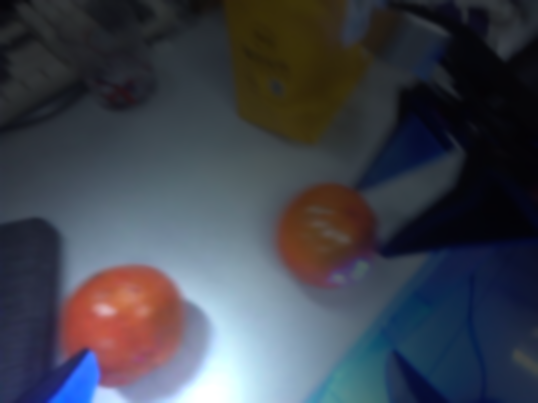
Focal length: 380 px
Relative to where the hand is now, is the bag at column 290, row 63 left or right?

Right.

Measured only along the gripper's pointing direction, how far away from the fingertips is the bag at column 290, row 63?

26.2 cm.

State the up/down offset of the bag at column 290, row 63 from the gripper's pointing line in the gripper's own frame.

Up by 2.8 cm.

